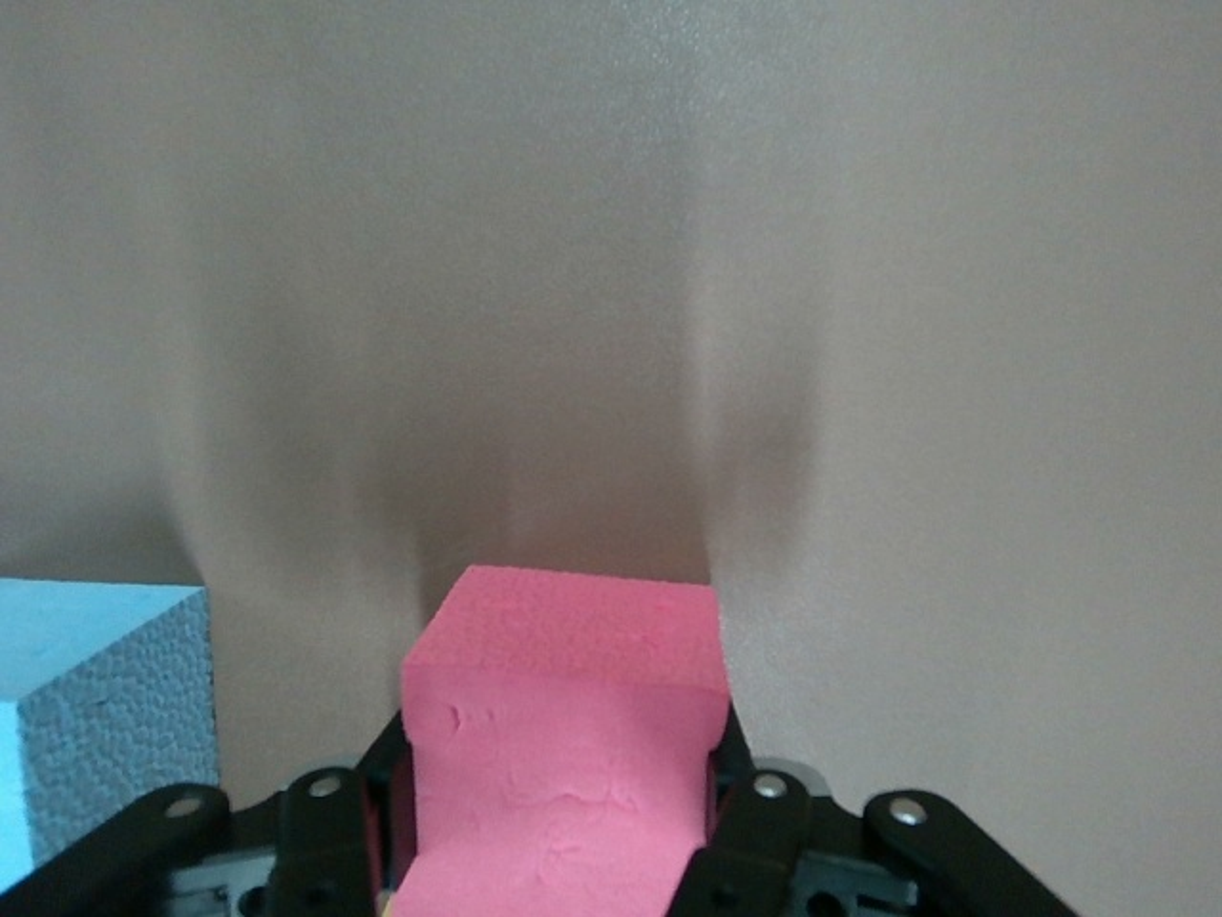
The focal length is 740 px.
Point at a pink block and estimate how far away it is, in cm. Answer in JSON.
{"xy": [566, 696], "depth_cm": 12.7}
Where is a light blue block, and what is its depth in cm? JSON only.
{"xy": [107, 721], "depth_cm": 14.8}
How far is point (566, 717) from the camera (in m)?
0.128
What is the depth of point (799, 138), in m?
0.164
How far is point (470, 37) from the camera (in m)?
0.160
